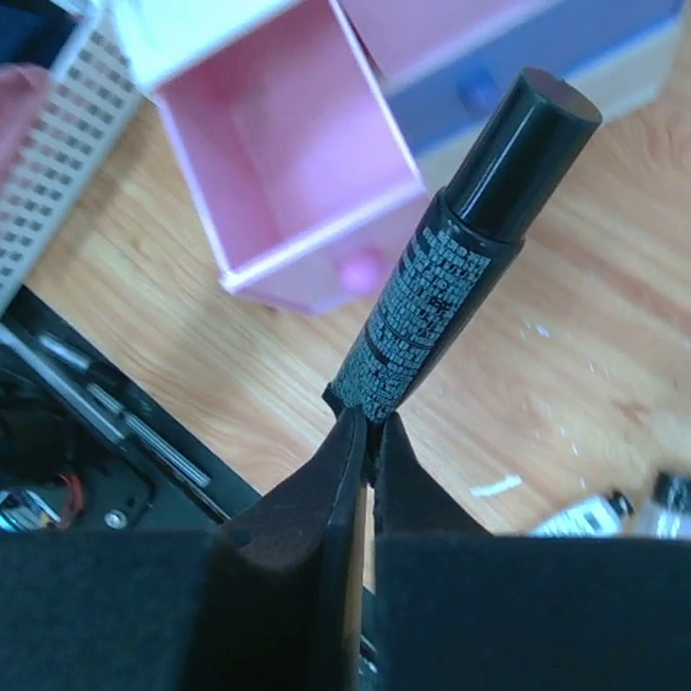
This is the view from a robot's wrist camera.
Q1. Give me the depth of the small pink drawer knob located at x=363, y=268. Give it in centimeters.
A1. ~22.9 cm

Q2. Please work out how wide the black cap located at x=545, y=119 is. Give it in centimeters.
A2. ~1.5 cm

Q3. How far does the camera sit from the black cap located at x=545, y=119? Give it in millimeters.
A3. ~94 mm

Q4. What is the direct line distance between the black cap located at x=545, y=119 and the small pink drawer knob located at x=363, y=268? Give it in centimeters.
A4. ~13.9 cm

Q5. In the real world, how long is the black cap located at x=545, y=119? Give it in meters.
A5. ~0.027 m

